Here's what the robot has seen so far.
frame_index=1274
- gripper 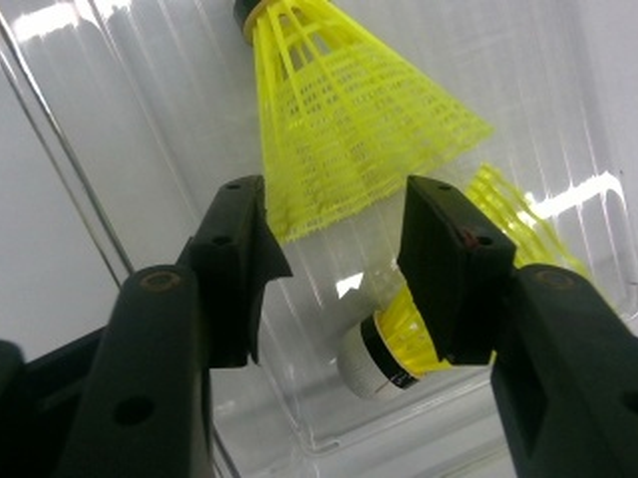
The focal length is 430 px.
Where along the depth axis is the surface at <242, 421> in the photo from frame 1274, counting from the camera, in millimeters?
166
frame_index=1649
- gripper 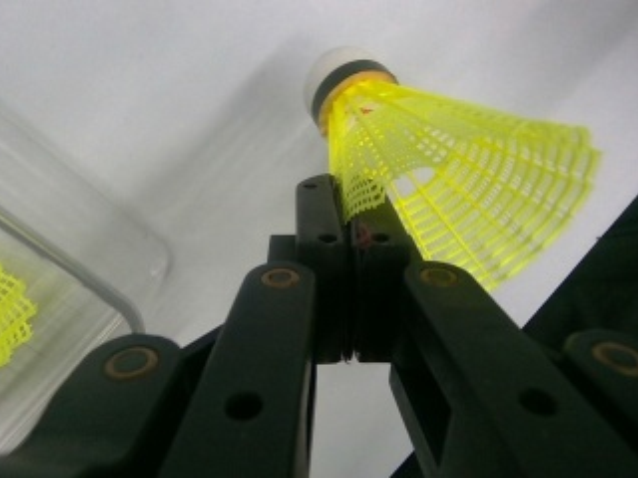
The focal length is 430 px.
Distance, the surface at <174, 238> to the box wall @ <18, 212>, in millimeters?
53
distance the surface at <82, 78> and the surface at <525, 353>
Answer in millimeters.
156
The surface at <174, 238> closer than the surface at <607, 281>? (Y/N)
Y
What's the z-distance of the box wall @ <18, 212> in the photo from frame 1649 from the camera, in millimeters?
149
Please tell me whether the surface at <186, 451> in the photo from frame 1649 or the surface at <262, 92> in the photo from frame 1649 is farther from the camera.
surface at <262, 92> in the photo from frame 1649
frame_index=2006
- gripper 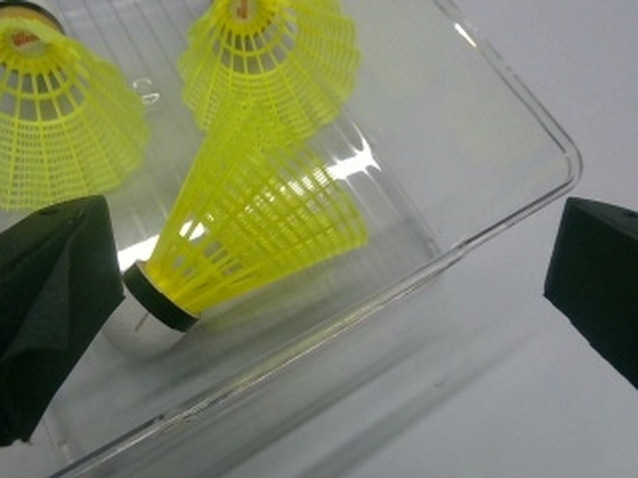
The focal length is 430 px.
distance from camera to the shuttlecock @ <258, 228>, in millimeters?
128
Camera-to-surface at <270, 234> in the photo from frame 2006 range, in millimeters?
129
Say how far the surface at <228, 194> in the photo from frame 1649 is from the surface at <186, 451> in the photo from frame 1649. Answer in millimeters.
128
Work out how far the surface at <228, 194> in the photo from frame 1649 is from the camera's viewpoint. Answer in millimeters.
165
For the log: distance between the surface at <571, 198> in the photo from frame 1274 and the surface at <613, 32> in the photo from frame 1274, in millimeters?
60
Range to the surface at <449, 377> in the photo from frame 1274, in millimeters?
175
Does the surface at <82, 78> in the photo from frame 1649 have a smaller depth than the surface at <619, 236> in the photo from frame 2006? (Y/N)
N
